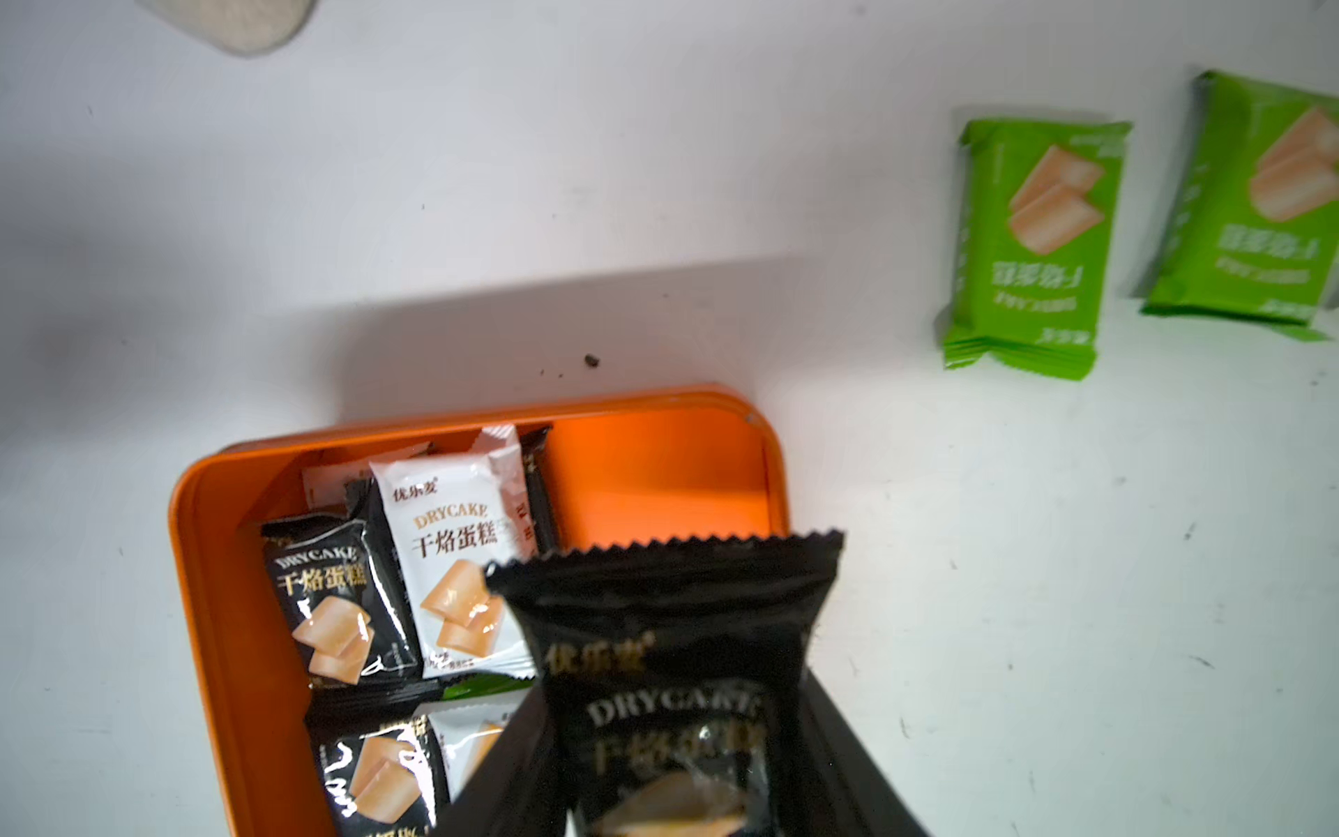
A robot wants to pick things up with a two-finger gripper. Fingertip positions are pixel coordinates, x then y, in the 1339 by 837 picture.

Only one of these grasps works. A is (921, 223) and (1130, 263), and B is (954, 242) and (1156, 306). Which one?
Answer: A

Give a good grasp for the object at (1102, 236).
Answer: [[929, 246], [1117, 260]]

